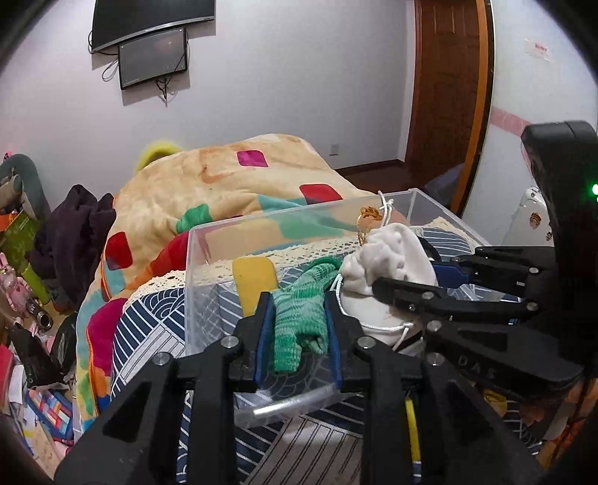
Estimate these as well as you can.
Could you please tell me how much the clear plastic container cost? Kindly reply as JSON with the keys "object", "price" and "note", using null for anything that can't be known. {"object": "clear plastic container", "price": null, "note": "The price can't be told from the photo."}
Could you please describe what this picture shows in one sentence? A black robotic gripper holds a green knitted item over a clear plastic container, which also has a yellow object and a white drawstring pouch in it, with a colourful blanket, a wall-mounted screen and a wooden door in the background.
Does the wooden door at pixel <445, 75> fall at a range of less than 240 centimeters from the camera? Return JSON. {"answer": true}
